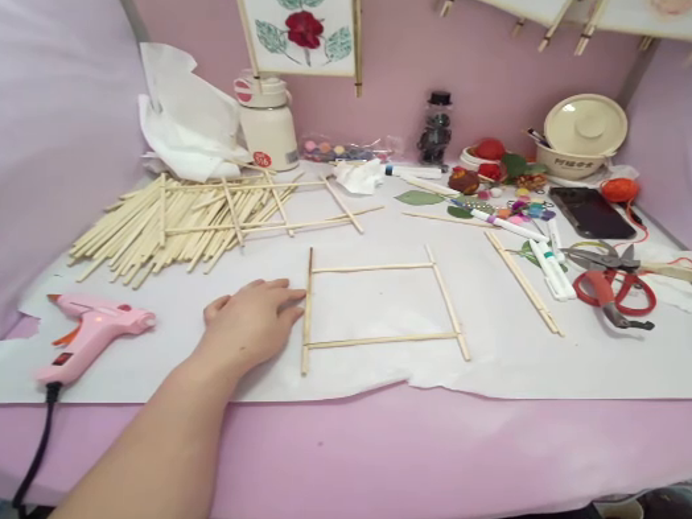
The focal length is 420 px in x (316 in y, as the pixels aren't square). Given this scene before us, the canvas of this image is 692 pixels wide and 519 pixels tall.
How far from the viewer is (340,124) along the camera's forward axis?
0.788 meters

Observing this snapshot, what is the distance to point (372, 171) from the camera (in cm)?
68.6

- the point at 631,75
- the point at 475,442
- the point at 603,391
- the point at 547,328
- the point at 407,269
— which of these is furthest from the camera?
the point at 631,75

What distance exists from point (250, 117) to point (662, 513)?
3.865 ft

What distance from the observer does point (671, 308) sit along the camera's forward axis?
0.436 metres

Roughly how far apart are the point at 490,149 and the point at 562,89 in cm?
17.2

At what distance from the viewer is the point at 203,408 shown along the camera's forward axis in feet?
1.035

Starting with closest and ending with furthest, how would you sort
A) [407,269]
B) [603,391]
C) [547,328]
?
[603,391] → [547,328] → [407,269]

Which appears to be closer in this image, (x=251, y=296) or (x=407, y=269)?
(x=251, y=296)

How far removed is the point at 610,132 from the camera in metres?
0.675

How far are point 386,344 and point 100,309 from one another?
0.283 m

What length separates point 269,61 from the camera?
1.900 feet

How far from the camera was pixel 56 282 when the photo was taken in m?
0.516

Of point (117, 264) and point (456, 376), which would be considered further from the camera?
point (117, 264)

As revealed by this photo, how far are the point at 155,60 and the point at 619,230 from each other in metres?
0.769

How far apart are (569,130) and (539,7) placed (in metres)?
0.244

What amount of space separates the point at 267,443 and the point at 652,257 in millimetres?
525

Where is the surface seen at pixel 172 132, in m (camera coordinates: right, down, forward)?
(-0.252, -0.247, 0.691)

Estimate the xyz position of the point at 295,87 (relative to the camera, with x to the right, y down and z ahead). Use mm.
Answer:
(-77, -379, 756)

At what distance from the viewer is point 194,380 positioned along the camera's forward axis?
1.070ft

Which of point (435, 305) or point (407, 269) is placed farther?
point (407, 269)

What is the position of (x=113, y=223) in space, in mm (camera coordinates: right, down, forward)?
(-298, -59, 603)

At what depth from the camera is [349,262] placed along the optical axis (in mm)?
519
